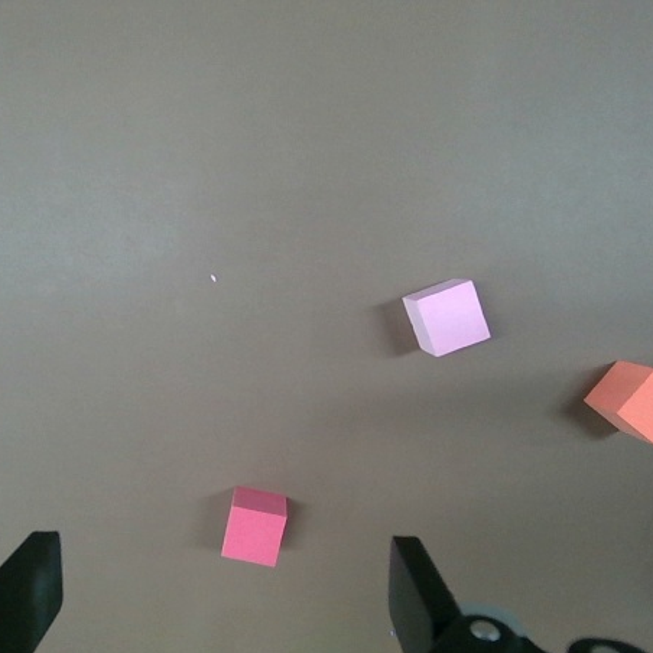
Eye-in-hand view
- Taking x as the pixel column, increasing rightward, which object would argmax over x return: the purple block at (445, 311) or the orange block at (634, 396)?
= the orange block
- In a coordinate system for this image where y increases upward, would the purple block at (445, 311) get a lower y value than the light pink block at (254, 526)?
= no
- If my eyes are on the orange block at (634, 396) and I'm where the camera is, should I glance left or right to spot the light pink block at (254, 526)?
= left
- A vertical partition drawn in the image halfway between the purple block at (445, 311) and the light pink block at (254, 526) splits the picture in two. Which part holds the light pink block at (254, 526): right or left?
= left
